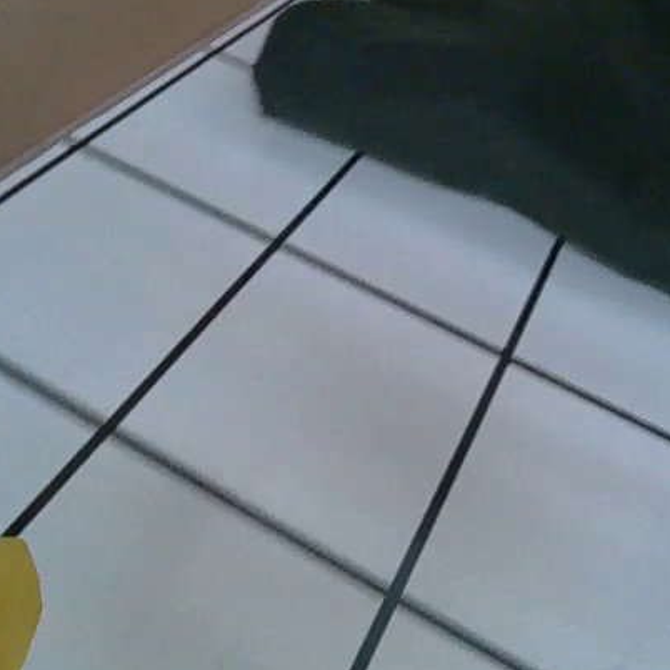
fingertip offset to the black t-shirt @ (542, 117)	Right: 2.8 inches, up: 1.4 inches, forward: 7.9 inches
